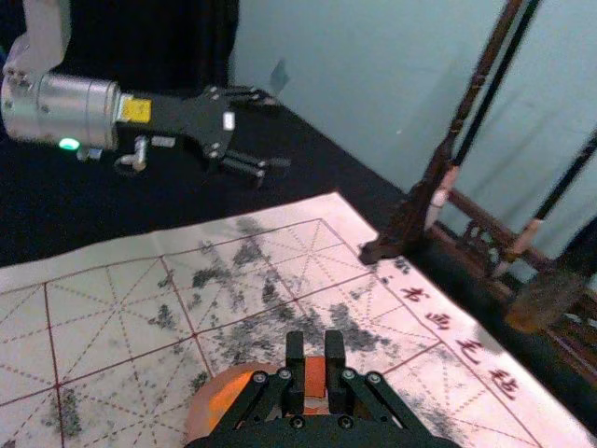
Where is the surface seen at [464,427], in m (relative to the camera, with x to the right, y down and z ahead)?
(0.126, 0.152, 0.273)

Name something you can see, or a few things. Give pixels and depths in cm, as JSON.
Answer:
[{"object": "dish", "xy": [202, 402], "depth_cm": 24.7}, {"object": "block", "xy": [316, 376], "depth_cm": 14.7}]

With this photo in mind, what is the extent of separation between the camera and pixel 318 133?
0.657 metres

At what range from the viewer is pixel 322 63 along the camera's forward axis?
0.630 m

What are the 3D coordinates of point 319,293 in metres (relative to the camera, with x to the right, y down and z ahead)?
(0.023, 0.068, 0.360)

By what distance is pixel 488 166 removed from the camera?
43.1cm

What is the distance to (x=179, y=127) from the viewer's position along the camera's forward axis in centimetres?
30.8

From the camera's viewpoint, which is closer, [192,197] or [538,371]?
[538,371]

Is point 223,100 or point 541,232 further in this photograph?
point 541,232

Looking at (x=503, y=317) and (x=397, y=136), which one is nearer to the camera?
(x=503, y=317)

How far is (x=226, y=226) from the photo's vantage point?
0.417 m

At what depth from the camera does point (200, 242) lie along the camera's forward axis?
390 mm

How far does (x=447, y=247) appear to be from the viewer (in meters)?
0.360

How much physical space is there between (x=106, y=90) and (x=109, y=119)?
0.024 m

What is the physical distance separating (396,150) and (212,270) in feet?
1.068

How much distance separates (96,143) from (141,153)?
39 mm

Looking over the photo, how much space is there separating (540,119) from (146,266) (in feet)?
1.383

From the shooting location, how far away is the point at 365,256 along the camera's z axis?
39.9cm
